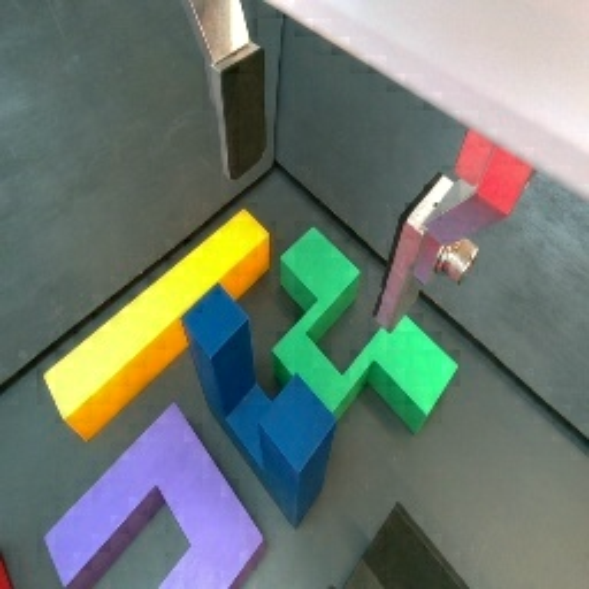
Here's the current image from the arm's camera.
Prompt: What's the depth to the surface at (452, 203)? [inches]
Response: The surface at (452, 203) appears at a camera distance of 4.1 inches.

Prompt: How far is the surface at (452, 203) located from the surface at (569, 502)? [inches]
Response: Between the surface at (452, 203) and the surface at (569, 502), the distance is 10.4 inches.

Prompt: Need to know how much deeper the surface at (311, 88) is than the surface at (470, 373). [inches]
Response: Measured from the camera, the surface at (311, 88) sits behind the surface at (470, 373) by 3.6 inches.

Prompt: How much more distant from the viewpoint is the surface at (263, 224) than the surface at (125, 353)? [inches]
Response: The range offset of the surface at (263, 224) beyond the surface at (125, 353) is 4.6 inches.

